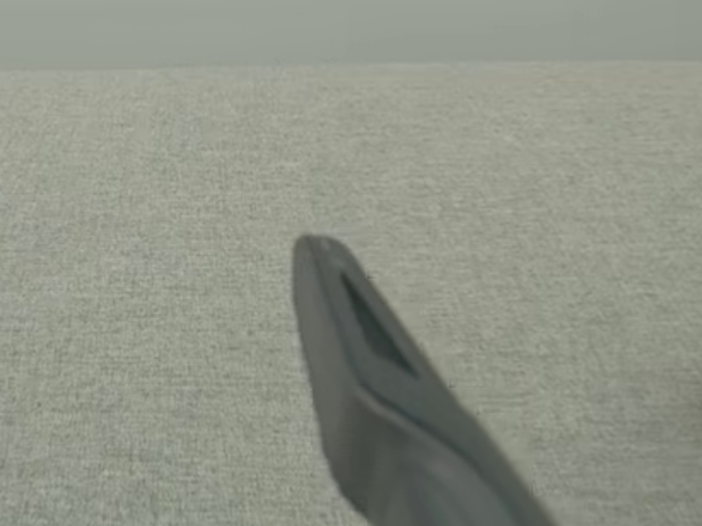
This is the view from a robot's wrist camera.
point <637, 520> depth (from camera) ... 23.9 cm.
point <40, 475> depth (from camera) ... 22.0 cm.
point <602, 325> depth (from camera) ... 29.2 cm.
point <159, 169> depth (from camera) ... 33.9 cm.
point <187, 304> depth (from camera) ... 27.6 cm.
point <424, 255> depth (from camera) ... 31.0 cm.
